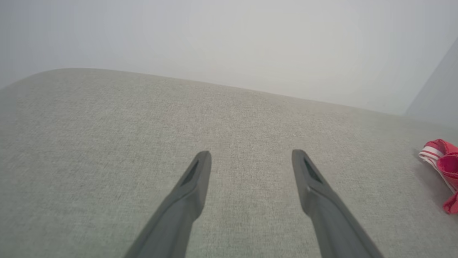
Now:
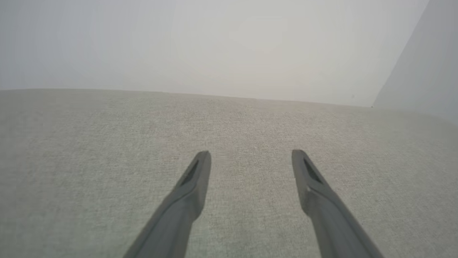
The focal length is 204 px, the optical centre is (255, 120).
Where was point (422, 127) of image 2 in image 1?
[452, 139]
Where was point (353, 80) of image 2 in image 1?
[385, 88]
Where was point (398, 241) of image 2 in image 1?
[417, 226]
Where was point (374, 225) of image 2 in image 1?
[396, 210]
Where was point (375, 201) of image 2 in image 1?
[398, 192]
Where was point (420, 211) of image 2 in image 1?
[440, 207]
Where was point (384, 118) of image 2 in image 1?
[414, 126]
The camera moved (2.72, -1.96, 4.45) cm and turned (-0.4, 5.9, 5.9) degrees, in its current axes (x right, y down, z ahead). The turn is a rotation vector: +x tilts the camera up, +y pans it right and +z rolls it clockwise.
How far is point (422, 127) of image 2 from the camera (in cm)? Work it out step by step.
Same point in image 1: (452, 139)
Lens distortion: too large to triangulate
Depth by eye ≈ 43.5 cm
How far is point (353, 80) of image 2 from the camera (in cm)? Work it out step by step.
Same point in image 1: (385, 88)
Lens distortion: small
Corrected for the turn = (385, 88) rotated by (0.4, -5.9, -5.9) degrees = (354, 77)
Disparity in y = 77 - 80 = -3 px, too small to triangulate
Depth by eye ≈ 68.0 cm
